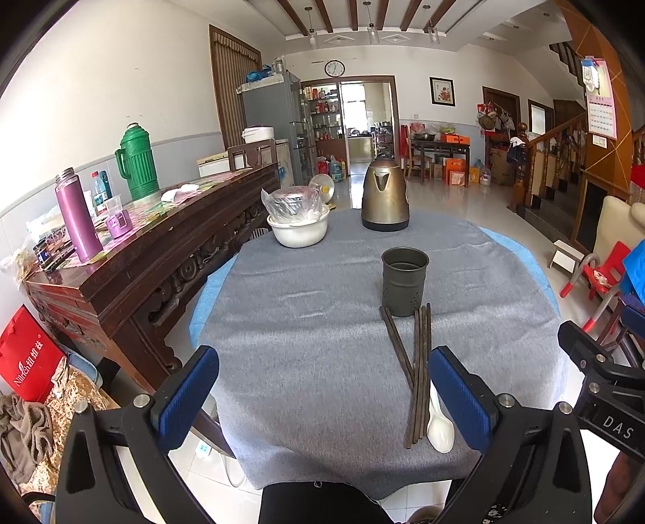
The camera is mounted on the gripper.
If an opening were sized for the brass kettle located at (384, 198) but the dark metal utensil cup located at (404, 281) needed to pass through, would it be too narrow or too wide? too wide
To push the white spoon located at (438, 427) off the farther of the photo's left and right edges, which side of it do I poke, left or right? right
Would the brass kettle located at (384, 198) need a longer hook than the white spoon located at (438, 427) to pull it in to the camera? yes
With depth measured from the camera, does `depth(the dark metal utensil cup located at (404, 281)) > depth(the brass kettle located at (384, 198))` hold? no
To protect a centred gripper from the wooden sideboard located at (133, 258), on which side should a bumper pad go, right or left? left
